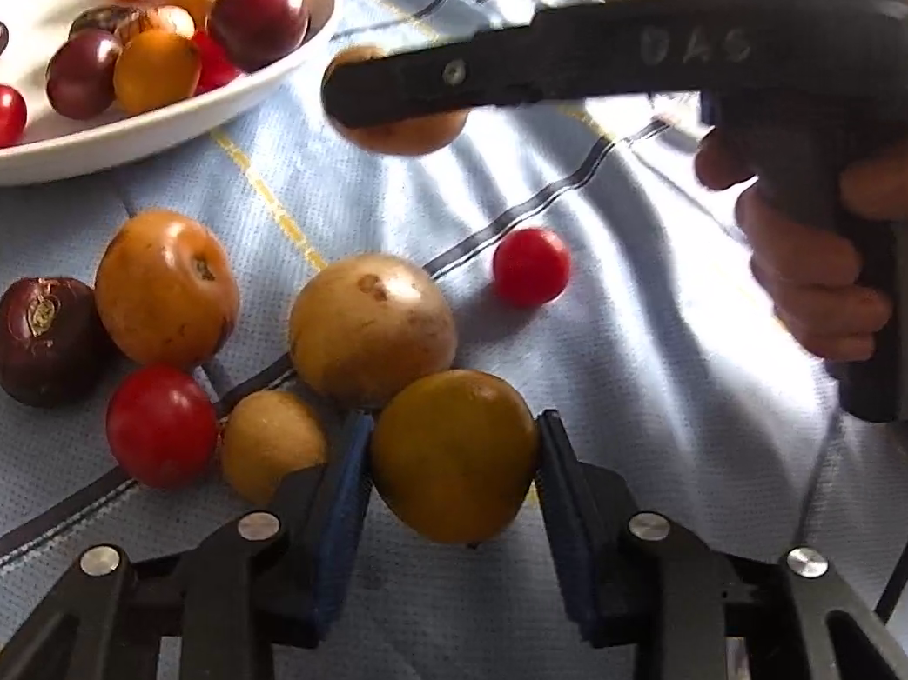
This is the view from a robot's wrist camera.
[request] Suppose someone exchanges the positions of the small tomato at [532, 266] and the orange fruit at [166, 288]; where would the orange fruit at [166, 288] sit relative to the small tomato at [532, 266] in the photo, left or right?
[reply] Right.
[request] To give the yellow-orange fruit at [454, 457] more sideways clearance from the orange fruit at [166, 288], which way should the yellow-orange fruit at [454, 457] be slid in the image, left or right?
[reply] Right.
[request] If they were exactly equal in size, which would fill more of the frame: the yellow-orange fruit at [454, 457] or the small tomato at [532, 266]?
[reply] The yellow-orange fruit.
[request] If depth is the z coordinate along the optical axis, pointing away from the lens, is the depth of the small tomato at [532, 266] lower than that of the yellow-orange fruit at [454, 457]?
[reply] No.
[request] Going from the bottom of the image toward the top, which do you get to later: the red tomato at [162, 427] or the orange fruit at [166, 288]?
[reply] The orange fruit.
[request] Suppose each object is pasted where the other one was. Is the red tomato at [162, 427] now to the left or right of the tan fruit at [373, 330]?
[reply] Right.
